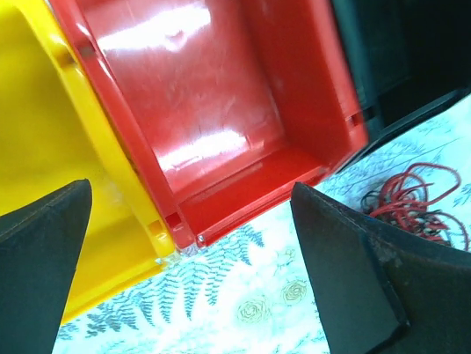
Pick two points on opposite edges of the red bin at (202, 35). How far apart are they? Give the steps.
Real size ~ 11.8 cm
Opposite edges: (109, 114), (328, 1)
Size in pixels = sqrt((328 - 109)**2 + (114 - 1)**2) = 246 px
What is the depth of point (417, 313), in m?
0.066
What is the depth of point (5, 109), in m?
0.208
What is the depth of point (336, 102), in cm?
18.5
